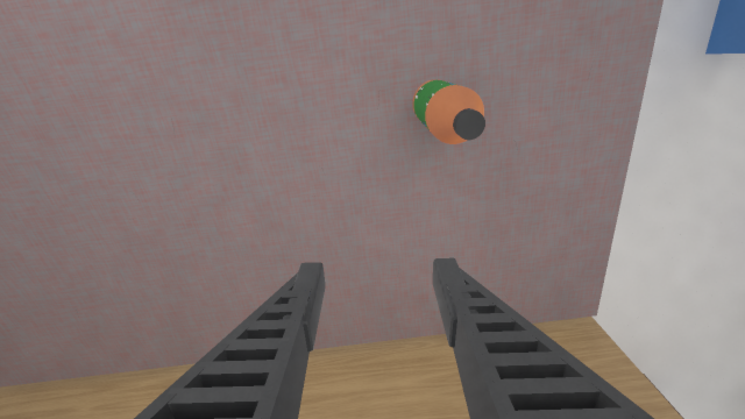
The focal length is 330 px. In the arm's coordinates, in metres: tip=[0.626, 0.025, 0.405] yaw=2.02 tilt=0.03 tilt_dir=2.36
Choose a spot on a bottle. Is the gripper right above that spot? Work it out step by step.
Bottle: at (449, 111)
Spot straight below the gripper: (364, 104)
Error right in the image: about 0.092 m
Error up in the image: about 0.010 m, after correcting for the viewing angle (in raw pixels, the point is below the landing spot)
Image right, in the arm's axes = (cos(yaw), sin(yaw)) = (cos(2.02), sin(2.02)) = (-0.434, 0.901)
Image up, in the arm's axes = (-sin(yaw), cos(yaw)) = (-0.901, -0.434)
Move = error right * image right + error up * image up = 0.092 * (-0.434, 0.901) + 0.010 * (-0.901, -0.434) = (-0.049, 0.079) m
Goal = tip + move = (0.626, 0.025) + (-0.049, 0.079) = (0.577, 0.104) m
Length of the move = sqrt((-0.049)^2 + 0.079^2) = 0.093 m
Lined up (within 0.02 m)? 0.093 >= 0.02, so no
